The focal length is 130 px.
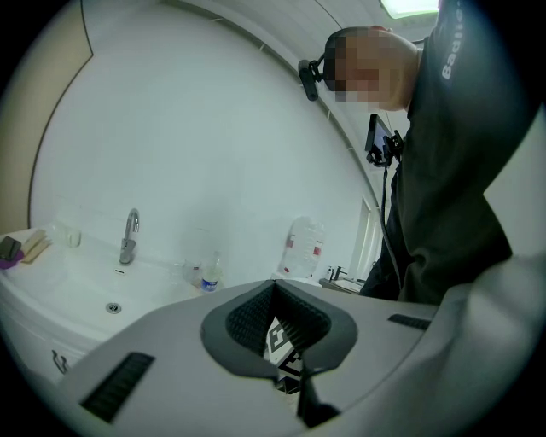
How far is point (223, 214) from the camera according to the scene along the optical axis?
2.418ft

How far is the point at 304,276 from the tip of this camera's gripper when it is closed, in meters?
0.97

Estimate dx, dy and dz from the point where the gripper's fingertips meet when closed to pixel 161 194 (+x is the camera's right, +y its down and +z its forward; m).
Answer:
(-0.566, -0.178, 0.415)

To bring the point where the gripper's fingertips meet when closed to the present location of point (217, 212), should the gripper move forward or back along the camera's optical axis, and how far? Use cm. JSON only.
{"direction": "forward", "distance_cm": 60.8}

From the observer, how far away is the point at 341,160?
1701 mm

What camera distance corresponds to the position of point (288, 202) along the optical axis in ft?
3.50

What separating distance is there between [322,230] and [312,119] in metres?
1.25

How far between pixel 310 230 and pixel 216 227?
2.203 ft

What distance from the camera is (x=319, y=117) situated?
1.31 meters

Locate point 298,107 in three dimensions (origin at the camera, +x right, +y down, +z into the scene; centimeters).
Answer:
(26.2, -116.2, 107.7)

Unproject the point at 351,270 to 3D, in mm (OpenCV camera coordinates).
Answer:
(1737, 1127, 2472)

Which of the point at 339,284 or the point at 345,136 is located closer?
the point at 339,284

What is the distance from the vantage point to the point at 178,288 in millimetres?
489

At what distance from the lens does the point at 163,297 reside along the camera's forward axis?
0.42 metres

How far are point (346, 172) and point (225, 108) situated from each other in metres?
1.89

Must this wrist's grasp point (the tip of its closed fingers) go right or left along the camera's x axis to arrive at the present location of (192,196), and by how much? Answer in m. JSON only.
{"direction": "left", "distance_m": 0.440}

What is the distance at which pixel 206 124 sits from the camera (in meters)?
0.62

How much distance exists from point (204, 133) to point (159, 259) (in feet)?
2.42

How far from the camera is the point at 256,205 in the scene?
0.88 metres

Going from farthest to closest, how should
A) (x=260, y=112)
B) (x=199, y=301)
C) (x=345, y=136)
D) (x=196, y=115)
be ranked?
(x=345, y=136) → (x=260, y=112) → (x=196, y=115) → (x=199, y=301)

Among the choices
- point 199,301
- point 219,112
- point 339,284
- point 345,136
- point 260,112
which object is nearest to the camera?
point 199,301

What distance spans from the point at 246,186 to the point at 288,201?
395mm

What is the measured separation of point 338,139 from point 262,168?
5.026 ft

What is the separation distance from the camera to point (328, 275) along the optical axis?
5.126 feet

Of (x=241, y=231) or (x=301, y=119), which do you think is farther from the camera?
(x=301, y=119)

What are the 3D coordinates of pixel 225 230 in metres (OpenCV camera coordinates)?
(-0.286, 0.067, 0.753)

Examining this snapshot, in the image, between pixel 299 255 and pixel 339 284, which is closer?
pixel 299 255
